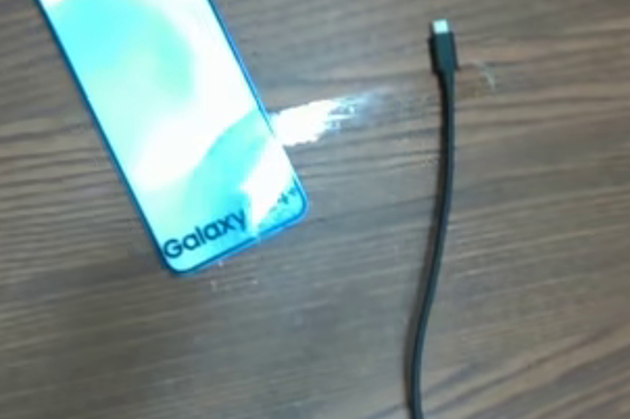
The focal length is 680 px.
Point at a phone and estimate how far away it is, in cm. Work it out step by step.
Pixel: (167, 94)
Opposite edges: (101, 131), (242, 62)
Size in pixels = sqrt((242 - 101)^2 + (131 - 62)^2) = 157 px
Actual size ≈ 7.4 cm
Distance from the camera = focal length * actual size / size in pixels = 680 * 7.4 / 157 = 32.1 cm
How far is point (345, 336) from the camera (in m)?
0.343
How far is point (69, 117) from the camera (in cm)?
32.4
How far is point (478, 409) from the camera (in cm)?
35.4
